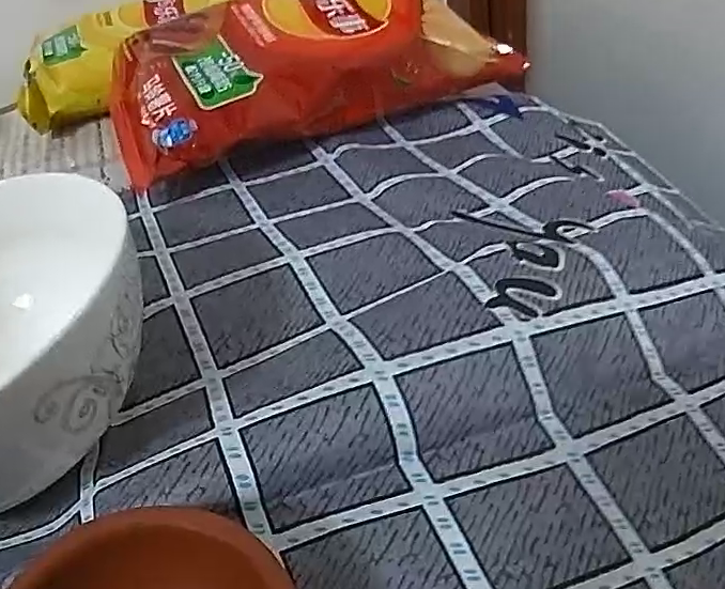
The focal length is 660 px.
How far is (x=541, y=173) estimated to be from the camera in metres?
0.279

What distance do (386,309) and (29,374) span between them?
108mm

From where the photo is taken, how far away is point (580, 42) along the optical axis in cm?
48.2

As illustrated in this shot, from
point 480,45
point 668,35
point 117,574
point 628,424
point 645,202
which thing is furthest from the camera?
point 668,35

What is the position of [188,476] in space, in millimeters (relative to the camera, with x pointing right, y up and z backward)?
(-43, -45, -156)

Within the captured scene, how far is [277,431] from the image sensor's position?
0.164m

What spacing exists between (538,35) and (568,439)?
0.458 meters

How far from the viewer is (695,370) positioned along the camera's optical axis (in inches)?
7.53

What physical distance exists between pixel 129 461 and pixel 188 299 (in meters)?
0.073

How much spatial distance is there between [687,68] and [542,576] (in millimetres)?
375

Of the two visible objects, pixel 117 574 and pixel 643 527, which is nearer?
pixel 117 574

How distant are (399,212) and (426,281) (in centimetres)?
6.3

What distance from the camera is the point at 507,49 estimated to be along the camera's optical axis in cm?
33.3

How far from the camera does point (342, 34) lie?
309 millimetres

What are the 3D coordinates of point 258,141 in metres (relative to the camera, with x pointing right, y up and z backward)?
(-0.045, 0.071, -0.295)

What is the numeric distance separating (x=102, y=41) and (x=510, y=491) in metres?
0.367

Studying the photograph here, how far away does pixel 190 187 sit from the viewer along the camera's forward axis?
0.985ft

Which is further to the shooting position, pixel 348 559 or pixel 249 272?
pixel 249 272

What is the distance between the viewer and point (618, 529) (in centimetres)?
15.0

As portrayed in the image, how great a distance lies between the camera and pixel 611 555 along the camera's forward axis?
0.473 ft

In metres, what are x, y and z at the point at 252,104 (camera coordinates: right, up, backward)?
(-0.046, 0.087, -0.286)

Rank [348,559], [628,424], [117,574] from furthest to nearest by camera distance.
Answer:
[628,424]
[348,559]
[117,574]
